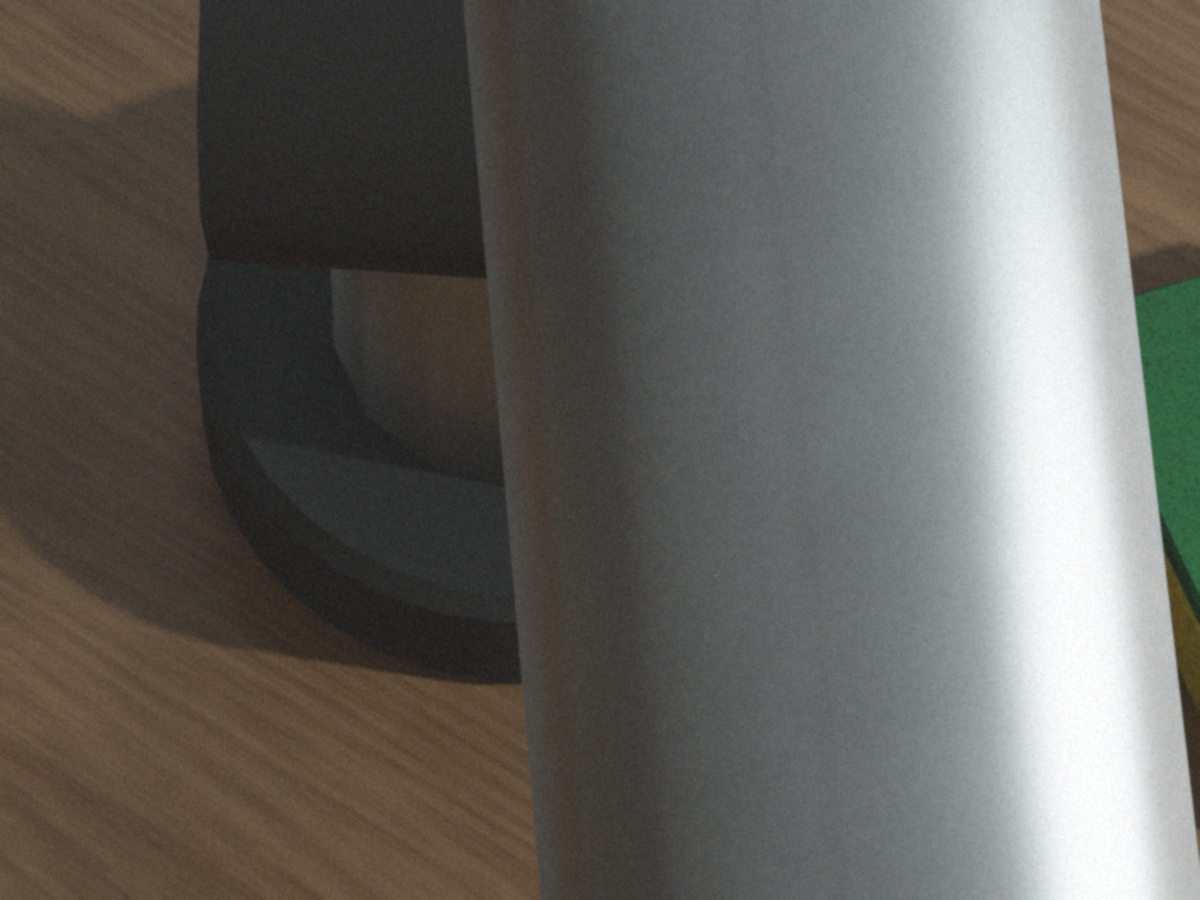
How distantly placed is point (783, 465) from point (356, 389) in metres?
0.37

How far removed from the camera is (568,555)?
1.551ft

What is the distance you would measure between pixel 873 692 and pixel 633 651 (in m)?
0.03

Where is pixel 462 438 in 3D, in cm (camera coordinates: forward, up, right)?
(79.8, 0.2, -2.7)

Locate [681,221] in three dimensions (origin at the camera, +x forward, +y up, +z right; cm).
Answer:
(46.6, 2.7, 0.9)

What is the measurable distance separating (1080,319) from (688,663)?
0.206 ft

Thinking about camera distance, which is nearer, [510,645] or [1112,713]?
[1112,713]

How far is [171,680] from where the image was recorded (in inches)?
32.50

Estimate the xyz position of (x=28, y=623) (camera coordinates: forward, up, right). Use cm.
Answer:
(83.1, -3.6, -11.8)

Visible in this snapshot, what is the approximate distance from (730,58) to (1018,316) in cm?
4.5

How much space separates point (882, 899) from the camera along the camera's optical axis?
448 millimetres

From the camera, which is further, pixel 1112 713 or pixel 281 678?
pixel 281 678

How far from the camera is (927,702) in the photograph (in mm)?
453

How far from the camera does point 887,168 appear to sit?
46.4cm

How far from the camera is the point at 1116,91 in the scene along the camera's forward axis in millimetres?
905

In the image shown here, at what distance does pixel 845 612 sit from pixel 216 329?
1.278 feet

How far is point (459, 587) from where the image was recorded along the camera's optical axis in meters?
0.80

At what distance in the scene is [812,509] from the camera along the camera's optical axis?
0.46 m

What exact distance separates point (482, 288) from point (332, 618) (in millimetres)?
108

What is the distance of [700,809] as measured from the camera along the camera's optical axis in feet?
1.49
